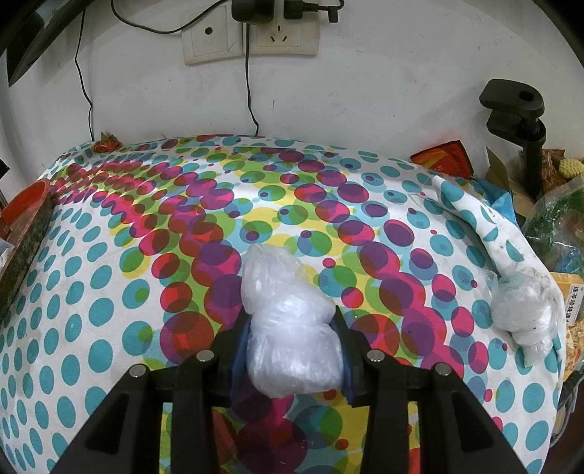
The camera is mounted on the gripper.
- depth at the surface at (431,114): 8.3 inches.
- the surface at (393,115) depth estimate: 9.0 inches.
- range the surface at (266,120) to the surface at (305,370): 11.1 inches.
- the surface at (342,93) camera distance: 8.9 inches.
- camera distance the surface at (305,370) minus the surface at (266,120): -7.8 inches.
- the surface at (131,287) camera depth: 5.2 inches.
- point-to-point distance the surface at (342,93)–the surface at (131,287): 11.1 inches.
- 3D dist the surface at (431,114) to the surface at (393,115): 2.0 inches.
